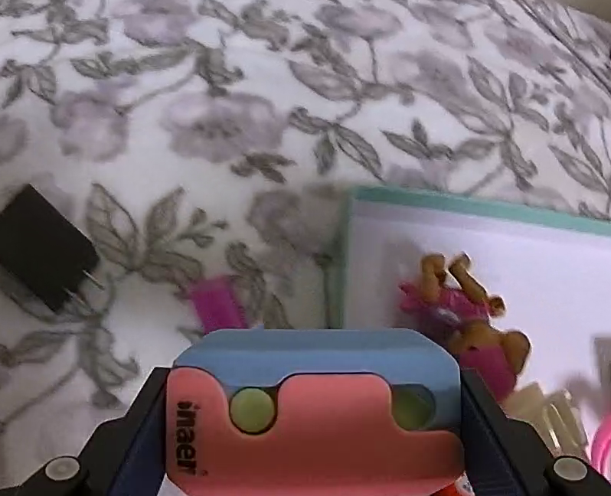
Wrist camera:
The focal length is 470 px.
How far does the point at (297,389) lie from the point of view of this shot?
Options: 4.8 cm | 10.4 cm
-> 10.4 cm
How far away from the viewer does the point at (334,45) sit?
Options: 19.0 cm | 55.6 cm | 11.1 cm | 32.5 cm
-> 32.5 cm
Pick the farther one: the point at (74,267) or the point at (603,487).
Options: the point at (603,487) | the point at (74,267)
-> the point at (74,267)
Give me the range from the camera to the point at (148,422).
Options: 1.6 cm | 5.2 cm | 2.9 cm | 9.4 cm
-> 9.4 cm
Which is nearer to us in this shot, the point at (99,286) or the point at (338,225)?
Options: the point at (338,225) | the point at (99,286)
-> the point at (99,286)
